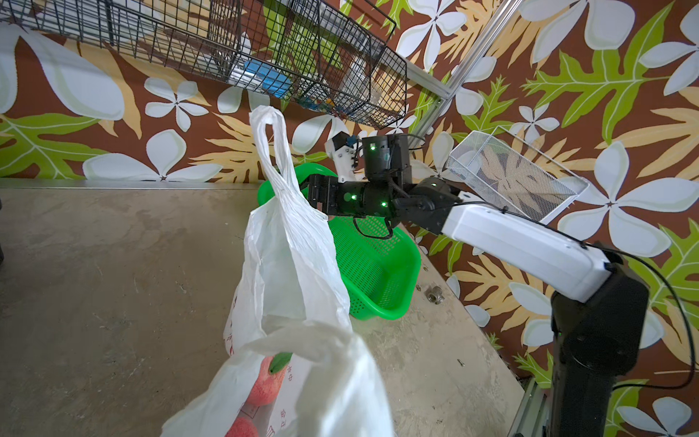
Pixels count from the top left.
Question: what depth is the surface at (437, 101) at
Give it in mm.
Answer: Around 817 millimetres

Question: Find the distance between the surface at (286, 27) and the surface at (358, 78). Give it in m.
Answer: Around 0.188 metres

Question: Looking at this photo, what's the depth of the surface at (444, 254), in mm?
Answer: Around 854 millimetres

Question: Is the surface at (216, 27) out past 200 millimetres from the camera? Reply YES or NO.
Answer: YES

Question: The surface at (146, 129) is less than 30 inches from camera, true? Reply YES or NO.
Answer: YES

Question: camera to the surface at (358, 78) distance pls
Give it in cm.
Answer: Around 56.9 centimetres

